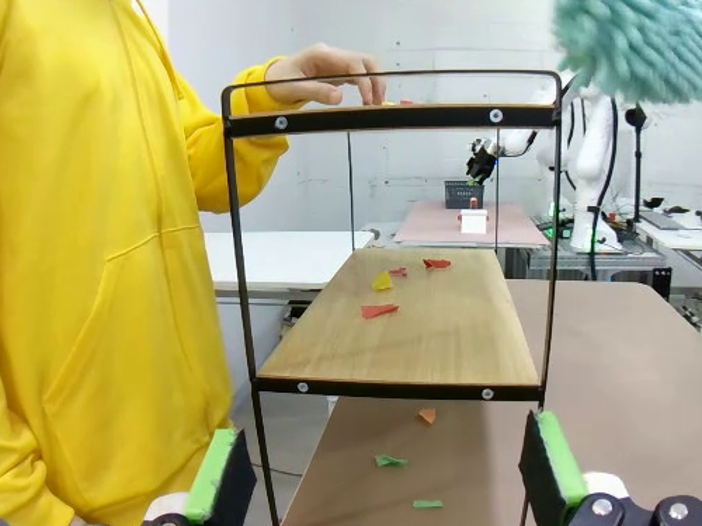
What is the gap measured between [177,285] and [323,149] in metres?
3.158

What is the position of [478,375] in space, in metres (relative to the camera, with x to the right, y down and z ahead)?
(0.088, 0.077, 0.337)

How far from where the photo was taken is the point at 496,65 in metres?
3.268

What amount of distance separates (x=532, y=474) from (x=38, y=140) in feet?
1.406

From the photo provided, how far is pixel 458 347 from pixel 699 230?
2.335 metres

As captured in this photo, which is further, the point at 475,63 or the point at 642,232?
the point at 475,63

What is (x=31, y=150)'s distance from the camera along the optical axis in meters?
0.362

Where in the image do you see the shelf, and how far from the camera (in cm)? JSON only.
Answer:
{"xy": [409, 335], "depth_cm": 40.9}

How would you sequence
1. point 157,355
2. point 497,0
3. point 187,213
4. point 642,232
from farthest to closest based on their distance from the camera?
point 497,0, point 642,232, point 187,213, point 157,355

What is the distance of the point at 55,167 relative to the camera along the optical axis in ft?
1.259

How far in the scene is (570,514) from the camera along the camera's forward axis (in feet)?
0.309

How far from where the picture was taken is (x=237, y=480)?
4.84 inches

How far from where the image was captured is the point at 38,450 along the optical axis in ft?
1.275

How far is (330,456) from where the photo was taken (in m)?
0.508

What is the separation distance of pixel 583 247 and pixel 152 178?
6.016 feet

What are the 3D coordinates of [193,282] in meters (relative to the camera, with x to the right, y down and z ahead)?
(-0.190, 0.023, 0.591)

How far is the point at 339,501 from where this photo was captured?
17.26 inches

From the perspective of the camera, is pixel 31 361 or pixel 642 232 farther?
pixel 642 232
